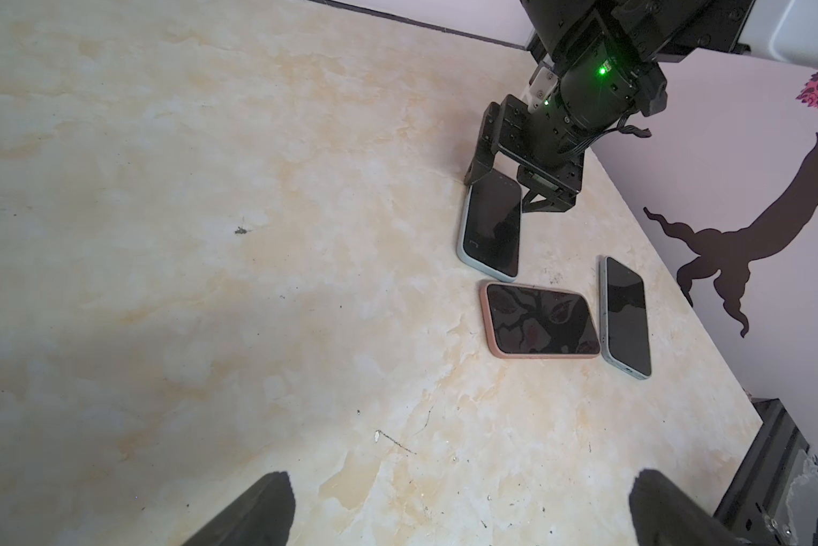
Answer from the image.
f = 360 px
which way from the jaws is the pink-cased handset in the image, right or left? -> right
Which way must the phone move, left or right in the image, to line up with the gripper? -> left
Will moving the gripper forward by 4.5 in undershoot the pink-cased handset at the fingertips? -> Yep
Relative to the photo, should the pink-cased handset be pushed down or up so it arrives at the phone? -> up
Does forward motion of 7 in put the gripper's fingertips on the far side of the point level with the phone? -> Nope
